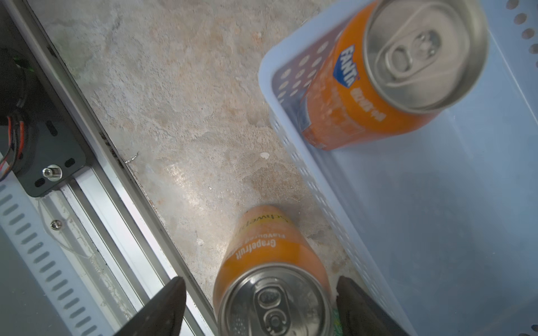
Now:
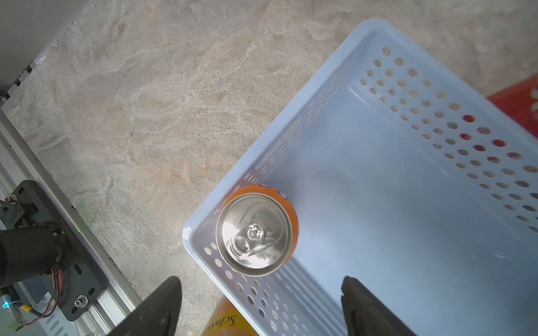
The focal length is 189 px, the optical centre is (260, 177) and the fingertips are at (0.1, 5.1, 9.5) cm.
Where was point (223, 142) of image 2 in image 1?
[291, 10]
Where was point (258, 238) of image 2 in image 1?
[429, 58]
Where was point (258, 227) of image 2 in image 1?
[431, 42]
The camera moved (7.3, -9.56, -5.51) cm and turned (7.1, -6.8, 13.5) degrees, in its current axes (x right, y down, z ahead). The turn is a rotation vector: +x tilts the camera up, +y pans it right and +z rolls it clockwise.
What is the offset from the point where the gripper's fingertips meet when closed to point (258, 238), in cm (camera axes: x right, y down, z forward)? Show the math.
In image 1: (429, 58)
Lens distortion: small
With the camera's turn undone = (429, 58) rotated by (-7.1, 6.8, -13.5) degrees = (425, 39)
Shift in y = 39 - 238 = -199 px
Pixels from centre = 39 - 177 = -138 px
Depth = (focal length × move down - pixels from centre × move ahead) / shift = (189 × (-9.56) - (-138) × (-5.51)) / (-199) = (-1806.84 - 760.38) / (-199) = -2567.22 / (-199) = 12.9 cm
Right of the camera ≈ -0.1 cm
Down from the camera ≈ 3.9 cm
Offset = (right, down, depth) - fingertips = (-0.1, 3.9, 12.9) - (0.1, 5.1, 9.5) = (-0.2, -1.2, 3.4) cm
Between the fingers? no
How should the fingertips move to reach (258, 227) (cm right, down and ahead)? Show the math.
In image 1: (431, 42)
Lens distortion: small
With the camera's turn undone = (431, 42) rotated by (-7.1, 6.8, -13.5) degrees = (421, 25)
Shift in y = 25 - 227 = -202 px
Pixels from centre = 25 - 177 = -152 px
Depth = (focal length × move down - pixels from centre × move ahead) / shift = (189 × (-9.56) - (-152) × (-5.51)) / (-202) = (-1806.84 - 837.52) / (-202) = -2644.36 / (-202) = 13.1 cm
Right of the camera ≈ -0.1 cm
Down from the camera ≈ 3.2 cm
Offset = (right, down, depth) - fingertips = (-0.1, 3.2, 13.1) - (0.1, 5.1, 9.5) = (-0.2, -1.9, 3.6) cm
Between the fingers? no
